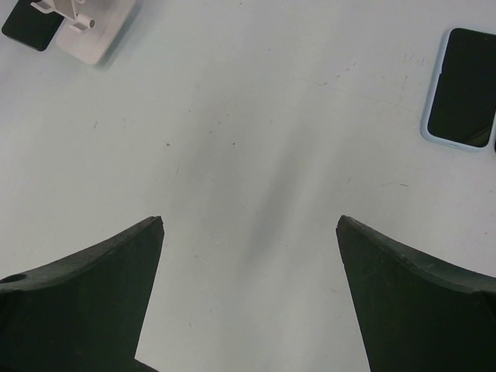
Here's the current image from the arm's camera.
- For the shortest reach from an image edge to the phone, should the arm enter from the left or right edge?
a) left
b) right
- b
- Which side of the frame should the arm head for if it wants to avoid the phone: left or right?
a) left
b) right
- a
